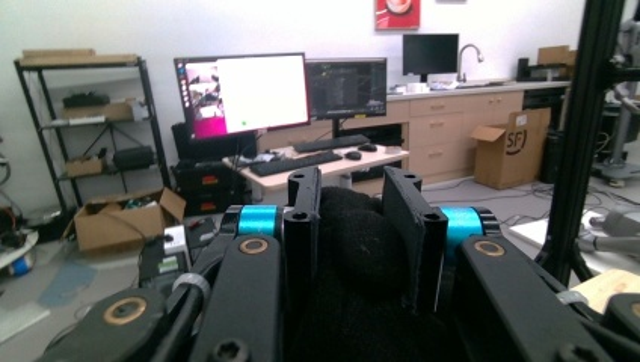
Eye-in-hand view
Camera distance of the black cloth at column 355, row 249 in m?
Approximately 0.09 m
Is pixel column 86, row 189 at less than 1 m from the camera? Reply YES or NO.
NO
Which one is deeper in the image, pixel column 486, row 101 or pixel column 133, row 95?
Pixel column 486, row 101
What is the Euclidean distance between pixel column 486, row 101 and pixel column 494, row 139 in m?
Approximately 0.51 m
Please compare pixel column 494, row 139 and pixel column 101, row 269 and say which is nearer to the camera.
Pixel column 101, row 269
